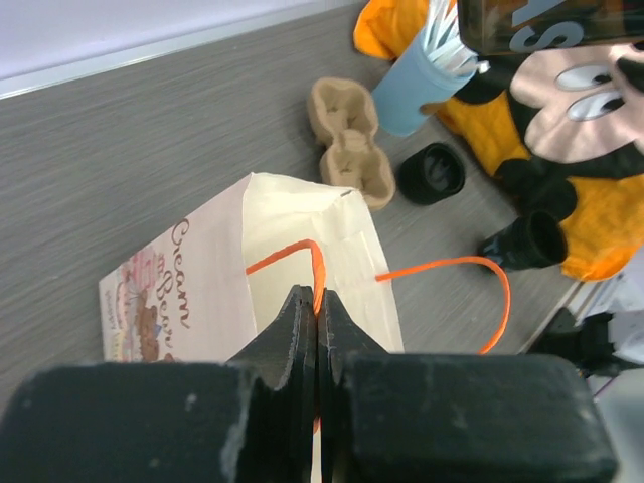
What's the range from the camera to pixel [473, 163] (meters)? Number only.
0.776
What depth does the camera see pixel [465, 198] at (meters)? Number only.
0.735
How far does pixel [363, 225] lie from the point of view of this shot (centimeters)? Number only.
30.7
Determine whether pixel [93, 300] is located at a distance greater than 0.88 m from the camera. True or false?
False
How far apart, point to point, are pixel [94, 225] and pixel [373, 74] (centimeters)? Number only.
54.7
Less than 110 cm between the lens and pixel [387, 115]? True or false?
True
